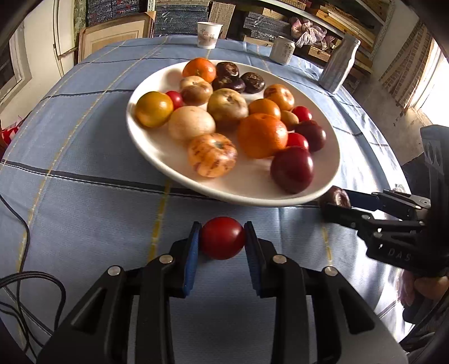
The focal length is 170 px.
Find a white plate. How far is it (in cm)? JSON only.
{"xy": [146, 146], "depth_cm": 12.8}
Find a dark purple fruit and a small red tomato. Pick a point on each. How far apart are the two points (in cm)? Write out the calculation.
Dark purple fruit: pixel (336, 196), depth: about 15.2 cm
Small red tomato: pixel (221, 242), depth: about 10.6 cm
Difference across the image: about 12.2 cm
Depth difference = 15.2 - 10.6 = 4.6 cm
Total distance = sqrt(difference across the image^2 + depth difference^2) = sqrt(12.2^2 + 4.6^2) = 13.0 cm
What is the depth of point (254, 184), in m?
0.152
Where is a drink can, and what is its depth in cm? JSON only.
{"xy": [283, 50], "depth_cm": 37.3}
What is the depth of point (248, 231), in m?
0.110
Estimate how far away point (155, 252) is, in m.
0.118
